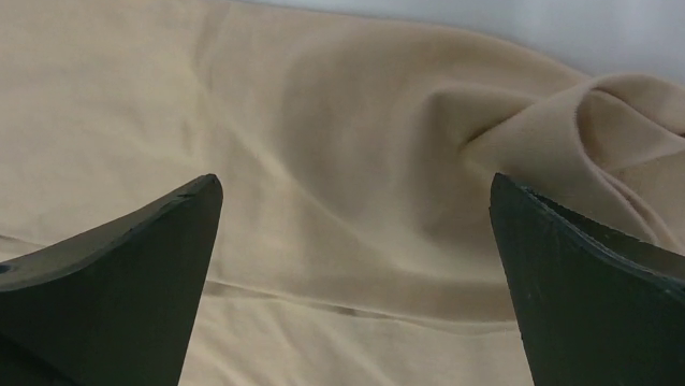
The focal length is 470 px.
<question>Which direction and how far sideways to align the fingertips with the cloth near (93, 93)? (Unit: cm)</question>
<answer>11.5 left</answer>
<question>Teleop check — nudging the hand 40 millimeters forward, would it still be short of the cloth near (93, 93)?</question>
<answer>yep</answer>
